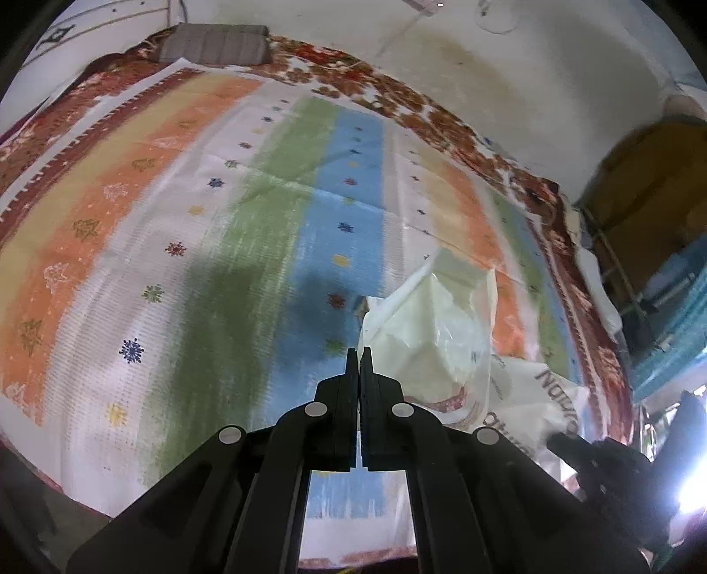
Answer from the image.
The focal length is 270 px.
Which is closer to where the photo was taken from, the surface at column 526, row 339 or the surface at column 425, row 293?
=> the surface at column 425, row 293
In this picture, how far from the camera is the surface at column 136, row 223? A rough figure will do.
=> 22 cm
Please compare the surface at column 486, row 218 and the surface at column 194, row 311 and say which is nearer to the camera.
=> the surface at column 194, row 311
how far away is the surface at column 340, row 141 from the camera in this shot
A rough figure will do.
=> 49 cm
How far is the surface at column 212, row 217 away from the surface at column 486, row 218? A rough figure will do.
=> 61 cm
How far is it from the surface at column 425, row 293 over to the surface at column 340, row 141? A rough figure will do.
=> 47 cm
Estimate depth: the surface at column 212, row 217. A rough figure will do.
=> 28 cm
